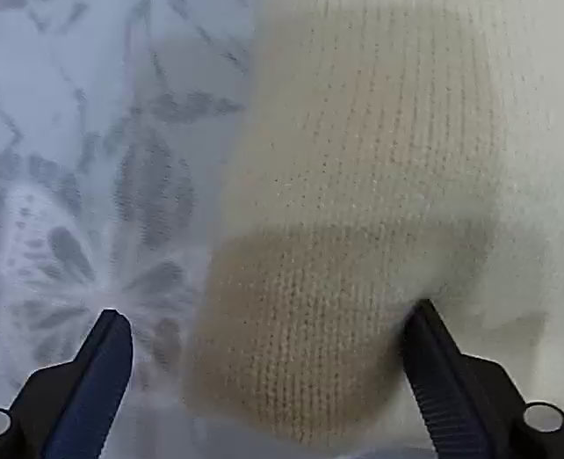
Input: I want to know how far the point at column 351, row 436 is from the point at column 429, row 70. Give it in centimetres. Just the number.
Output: 7.9
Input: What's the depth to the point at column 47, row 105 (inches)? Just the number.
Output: 6.0
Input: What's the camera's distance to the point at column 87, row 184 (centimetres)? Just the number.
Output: 15.2
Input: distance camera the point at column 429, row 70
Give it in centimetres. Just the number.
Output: 10.4
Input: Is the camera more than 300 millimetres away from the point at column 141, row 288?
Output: No
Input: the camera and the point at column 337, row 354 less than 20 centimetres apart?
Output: Yes
